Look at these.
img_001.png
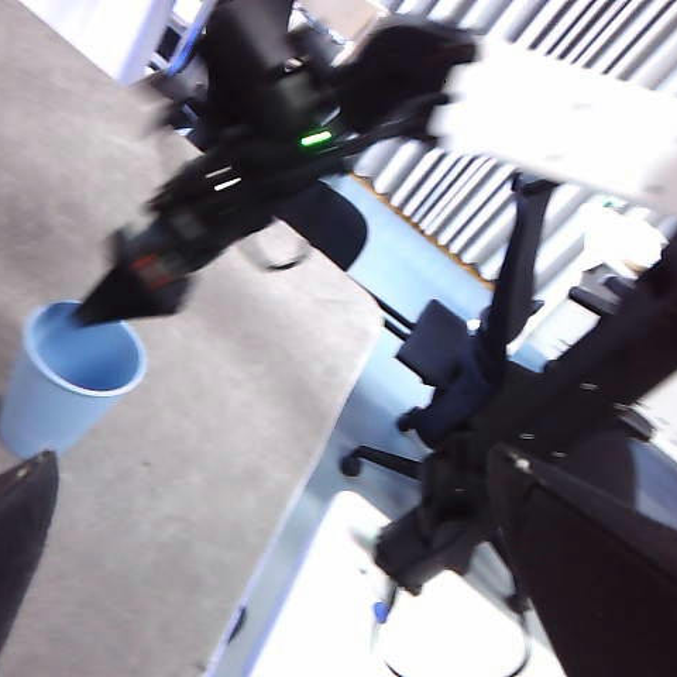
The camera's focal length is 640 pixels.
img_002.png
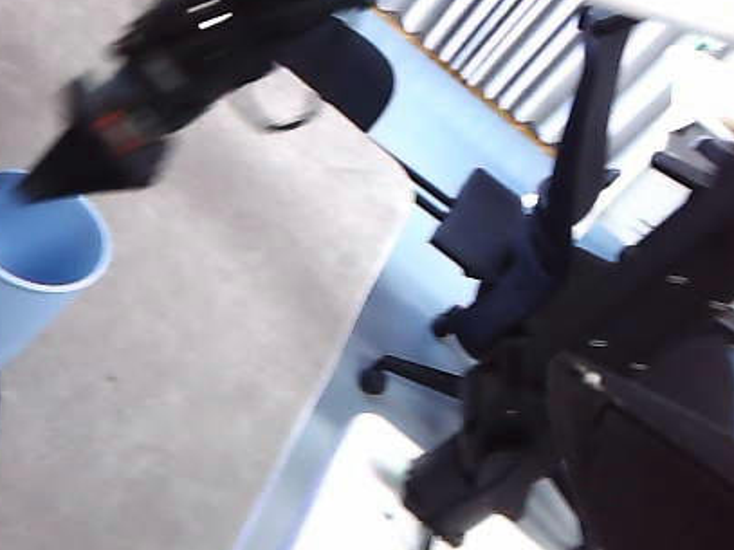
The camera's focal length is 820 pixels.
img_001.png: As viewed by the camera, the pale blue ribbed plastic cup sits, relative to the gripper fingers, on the left.
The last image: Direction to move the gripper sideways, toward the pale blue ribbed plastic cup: left.
